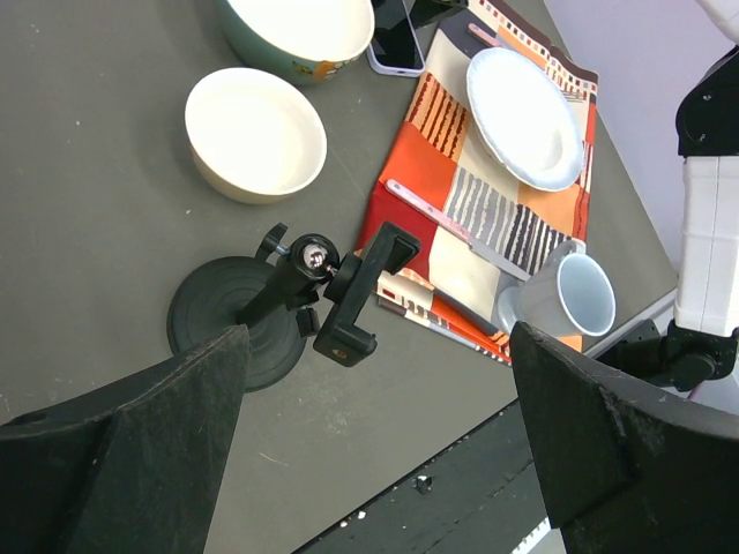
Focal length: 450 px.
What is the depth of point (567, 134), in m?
0.627
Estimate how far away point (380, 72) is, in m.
0.530
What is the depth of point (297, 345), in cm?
38.6
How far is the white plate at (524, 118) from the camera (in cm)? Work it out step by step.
Real size ≈ 20.6 cm
Edges: (489, 49), (559, 189)
Size in pixels = √((559 − 489)² + (189 − 49)²) = 157 px
Distance = focal length × real size ÷ size in pixels = 450 × 20.6 ÷ 157 = 59.0 cm
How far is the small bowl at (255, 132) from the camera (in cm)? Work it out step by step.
Real size ≈ 11.5 cm
Edges: (239, 69), (274, 200)
Size in pixels = √((274 − 239)² + (200 − 69)²) = 136 px
Distance = focal length × real size ÷ size in pixels = 450 × 11.5 ÷ 136 = 38.1 cm
